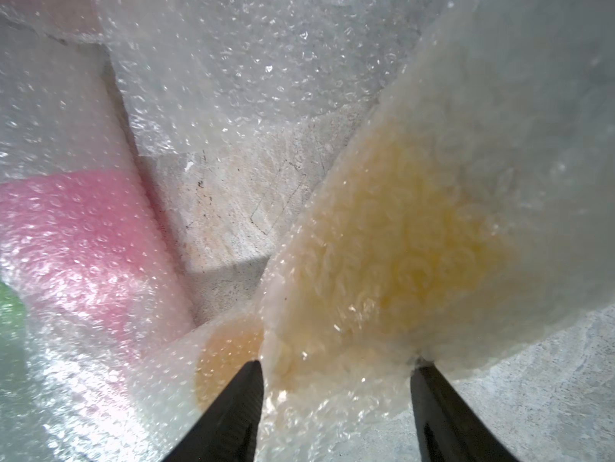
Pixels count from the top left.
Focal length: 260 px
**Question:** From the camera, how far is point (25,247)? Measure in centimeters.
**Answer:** 18.5

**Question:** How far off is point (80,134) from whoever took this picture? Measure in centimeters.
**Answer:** 19.0

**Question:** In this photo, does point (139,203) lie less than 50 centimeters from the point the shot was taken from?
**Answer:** Yep

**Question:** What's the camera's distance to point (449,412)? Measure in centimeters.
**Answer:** 6.8

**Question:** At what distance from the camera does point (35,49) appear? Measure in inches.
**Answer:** 6.9

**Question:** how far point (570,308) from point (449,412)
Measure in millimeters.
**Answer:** 113

